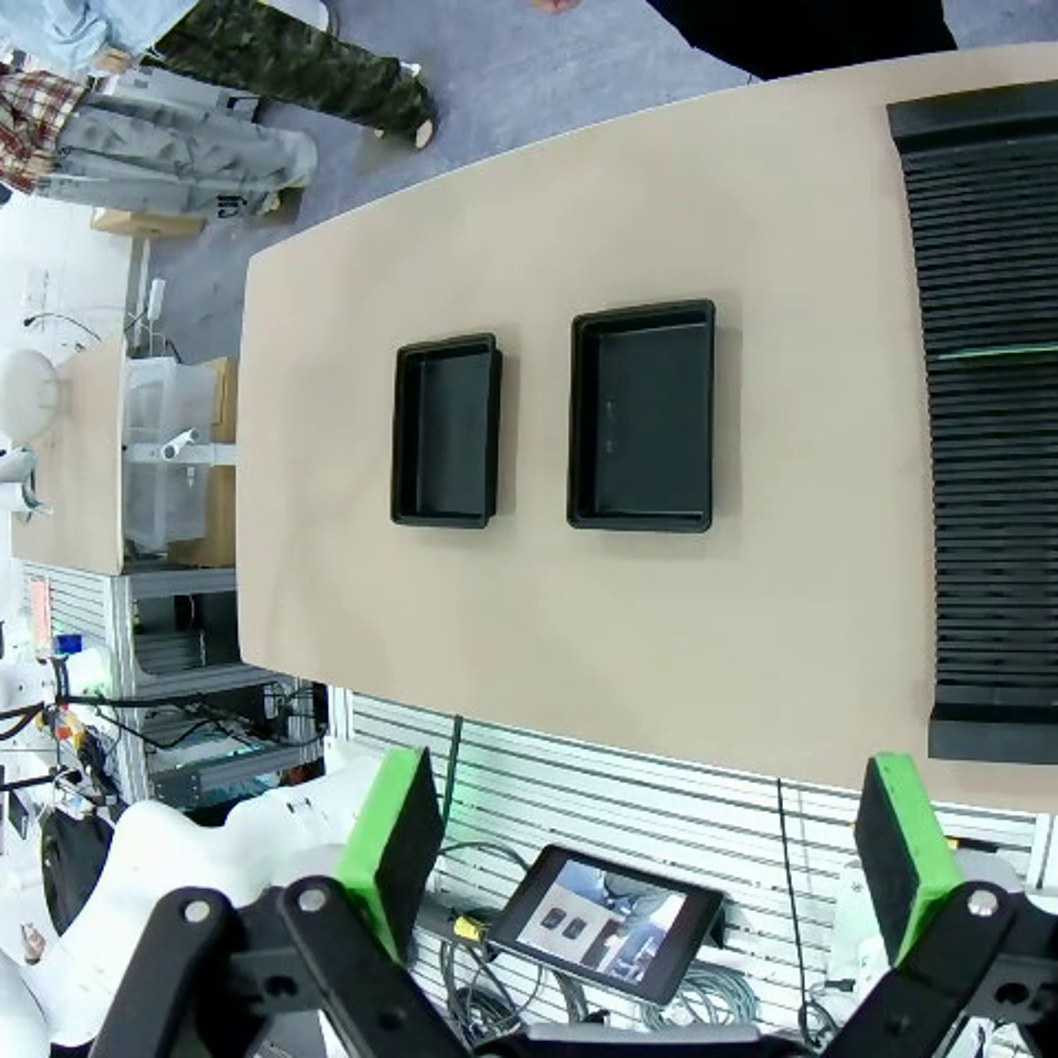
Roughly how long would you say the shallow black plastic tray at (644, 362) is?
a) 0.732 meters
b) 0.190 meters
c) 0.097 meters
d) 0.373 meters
b)
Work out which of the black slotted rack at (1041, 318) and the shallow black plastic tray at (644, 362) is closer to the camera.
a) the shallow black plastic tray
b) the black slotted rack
b)
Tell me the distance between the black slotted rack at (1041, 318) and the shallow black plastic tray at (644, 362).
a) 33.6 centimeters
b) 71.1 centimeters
a)
